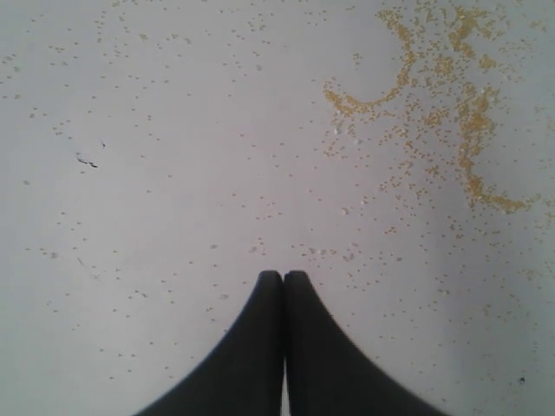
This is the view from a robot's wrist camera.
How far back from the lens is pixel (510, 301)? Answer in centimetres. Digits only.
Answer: 32.6
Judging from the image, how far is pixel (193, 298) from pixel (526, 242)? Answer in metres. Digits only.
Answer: 0.253
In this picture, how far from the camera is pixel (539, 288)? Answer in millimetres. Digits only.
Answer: 328
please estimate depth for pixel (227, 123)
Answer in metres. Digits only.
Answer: 0.308
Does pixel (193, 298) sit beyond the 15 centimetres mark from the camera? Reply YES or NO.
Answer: YES
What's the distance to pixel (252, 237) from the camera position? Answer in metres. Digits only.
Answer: 0.310
